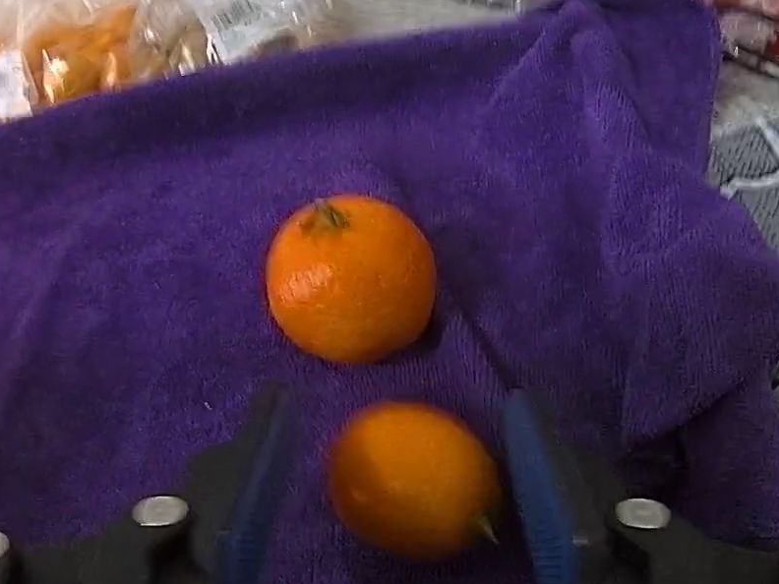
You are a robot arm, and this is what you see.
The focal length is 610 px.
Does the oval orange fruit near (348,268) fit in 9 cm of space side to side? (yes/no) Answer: Yes
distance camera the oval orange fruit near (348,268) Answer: 140 mm
